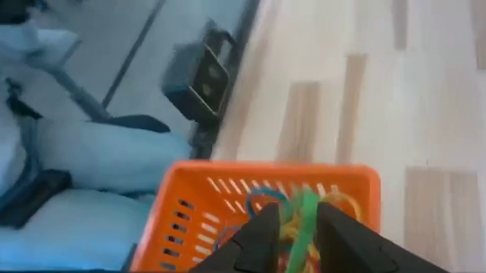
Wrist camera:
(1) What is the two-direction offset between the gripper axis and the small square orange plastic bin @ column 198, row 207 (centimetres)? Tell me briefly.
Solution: You'd move 5.5 centimetres left and 3.2 centimetres down.
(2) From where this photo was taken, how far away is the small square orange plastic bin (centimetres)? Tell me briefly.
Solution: It's roughly 17.9 centimetres from the lens.
